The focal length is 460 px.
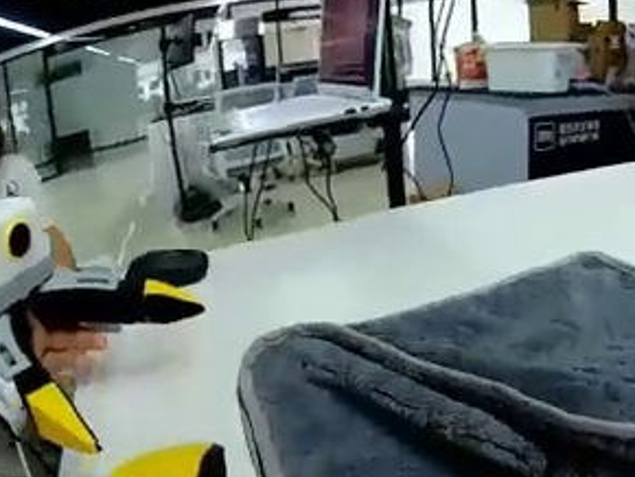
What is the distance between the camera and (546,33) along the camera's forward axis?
2.376m

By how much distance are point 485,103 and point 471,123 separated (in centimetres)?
15.0

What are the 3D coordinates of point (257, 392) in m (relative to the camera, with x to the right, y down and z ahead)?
(-0.041, 0.096, 0.277)

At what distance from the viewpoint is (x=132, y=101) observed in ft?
17.083

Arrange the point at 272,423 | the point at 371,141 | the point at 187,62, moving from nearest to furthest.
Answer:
1. the point at 272,423
2. the point at 187,62
3. the point at 371,141

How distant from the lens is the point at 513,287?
331 millimetres

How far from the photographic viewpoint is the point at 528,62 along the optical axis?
1901mm

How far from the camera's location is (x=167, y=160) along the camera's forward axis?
3602 millimetres

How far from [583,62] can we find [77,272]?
2.645 meters

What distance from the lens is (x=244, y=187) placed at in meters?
3.441

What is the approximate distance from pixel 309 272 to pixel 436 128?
227.2 cm

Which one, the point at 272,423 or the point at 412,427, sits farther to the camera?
the point at 272,423

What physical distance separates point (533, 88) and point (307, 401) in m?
2.124

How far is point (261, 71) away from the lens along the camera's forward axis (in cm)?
540.1

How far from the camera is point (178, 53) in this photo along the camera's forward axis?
3015mm

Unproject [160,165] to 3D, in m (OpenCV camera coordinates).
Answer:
(-1.343, -0.597, 3.698)

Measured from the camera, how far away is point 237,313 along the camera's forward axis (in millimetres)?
395

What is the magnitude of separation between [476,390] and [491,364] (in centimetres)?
4.3

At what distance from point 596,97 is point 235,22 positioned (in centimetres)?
453.7

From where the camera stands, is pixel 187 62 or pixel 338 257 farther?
pixel 187 62

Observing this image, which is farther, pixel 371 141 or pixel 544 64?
pixel 371 141

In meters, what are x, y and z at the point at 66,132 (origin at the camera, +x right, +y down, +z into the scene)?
(-3.289, -1.292, 5.163)

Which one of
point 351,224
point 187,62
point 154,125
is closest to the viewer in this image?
point 351,224
